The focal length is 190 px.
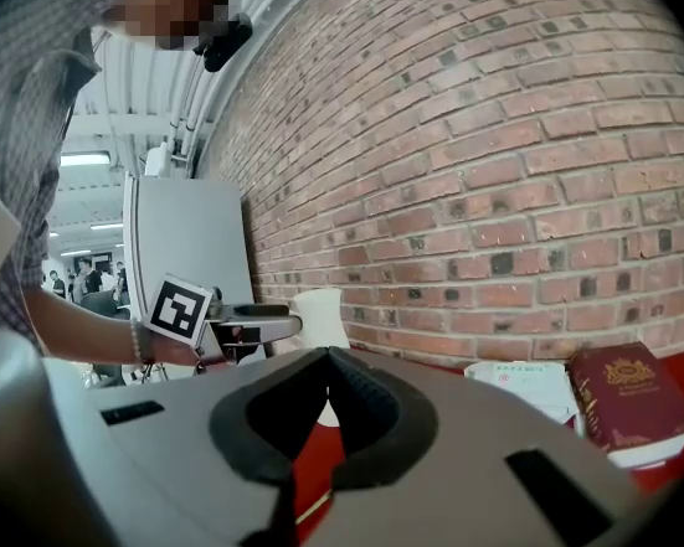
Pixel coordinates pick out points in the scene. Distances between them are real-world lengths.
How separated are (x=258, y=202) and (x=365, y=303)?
71.4cm

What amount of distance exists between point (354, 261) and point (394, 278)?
4.99 inches

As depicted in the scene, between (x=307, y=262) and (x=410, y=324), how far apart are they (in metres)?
0.401

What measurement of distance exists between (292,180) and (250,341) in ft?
2.043

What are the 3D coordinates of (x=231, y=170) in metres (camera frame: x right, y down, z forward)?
(-0.746, -0.694, 1.040)

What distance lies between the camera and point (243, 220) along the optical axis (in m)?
0.990

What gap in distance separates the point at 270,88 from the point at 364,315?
3.687 ft

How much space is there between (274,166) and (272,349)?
924mm

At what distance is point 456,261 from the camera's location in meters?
0.358

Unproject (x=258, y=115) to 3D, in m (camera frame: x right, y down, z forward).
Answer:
(-0.428, -0.826, 0.737)

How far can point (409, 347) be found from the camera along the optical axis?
462 mm

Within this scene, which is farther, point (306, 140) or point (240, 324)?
point (306, 140)

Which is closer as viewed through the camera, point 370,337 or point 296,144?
point 370,337

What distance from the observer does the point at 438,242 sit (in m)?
0.374

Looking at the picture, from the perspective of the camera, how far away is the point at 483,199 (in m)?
0.298

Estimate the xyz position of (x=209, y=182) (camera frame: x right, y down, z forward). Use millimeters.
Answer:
(-627, -424, 706)

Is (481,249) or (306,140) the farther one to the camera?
(306,140)

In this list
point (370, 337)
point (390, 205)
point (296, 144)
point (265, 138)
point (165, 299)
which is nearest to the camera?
point (165, 299)

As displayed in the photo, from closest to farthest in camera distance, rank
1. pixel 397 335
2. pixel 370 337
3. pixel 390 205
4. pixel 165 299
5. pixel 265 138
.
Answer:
pixel 165 299, pixel 390 205, pixel 397 335, pixel 370 337, pixel 265 138

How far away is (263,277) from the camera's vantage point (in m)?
0.919

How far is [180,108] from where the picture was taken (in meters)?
0.884

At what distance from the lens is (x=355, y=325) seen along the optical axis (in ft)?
1.862

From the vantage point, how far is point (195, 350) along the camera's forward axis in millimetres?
166
